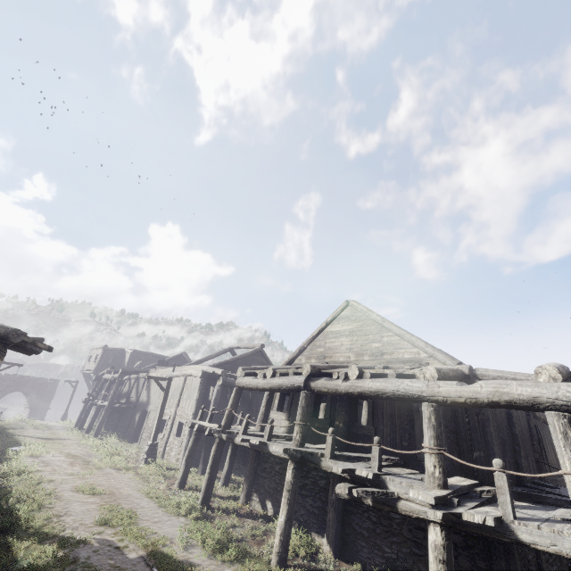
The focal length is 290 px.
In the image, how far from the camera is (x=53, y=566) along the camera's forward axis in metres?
6.34

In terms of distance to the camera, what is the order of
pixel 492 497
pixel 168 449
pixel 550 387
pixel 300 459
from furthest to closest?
1. pixel 168 449
2. pixel 300 459
3. pixel 492 497
4. pixel 550 387

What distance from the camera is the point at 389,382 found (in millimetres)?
8031

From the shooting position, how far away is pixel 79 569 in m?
6.32

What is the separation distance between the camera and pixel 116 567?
6.58 m

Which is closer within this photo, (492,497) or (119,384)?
(492,497)

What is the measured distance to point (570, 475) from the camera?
4.88m

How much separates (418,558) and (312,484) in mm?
3881

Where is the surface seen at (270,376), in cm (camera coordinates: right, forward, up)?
(-61, 1175, -376)

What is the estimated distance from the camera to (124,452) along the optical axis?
18.0m

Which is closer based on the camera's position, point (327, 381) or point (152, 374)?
point (327, 381)

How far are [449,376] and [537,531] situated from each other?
3.48 meters

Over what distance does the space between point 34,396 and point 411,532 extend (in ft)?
159

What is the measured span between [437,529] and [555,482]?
9277 millimetres

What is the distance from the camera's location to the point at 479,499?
20.4ft

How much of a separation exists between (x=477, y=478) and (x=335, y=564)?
4873 millimetres

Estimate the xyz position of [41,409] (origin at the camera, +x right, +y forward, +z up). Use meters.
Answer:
(-32.77, 38.34, -16.72)

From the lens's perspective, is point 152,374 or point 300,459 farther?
point 152,374

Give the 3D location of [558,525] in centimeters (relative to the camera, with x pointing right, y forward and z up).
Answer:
(474, 495, -415)

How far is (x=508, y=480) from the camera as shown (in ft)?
17.8

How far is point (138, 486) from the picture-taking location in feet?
40.3

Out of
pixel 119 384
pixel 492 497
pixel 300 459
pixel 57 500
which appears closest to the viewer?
pixel 492 497

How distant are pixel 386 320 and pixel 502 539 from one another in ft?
23.5
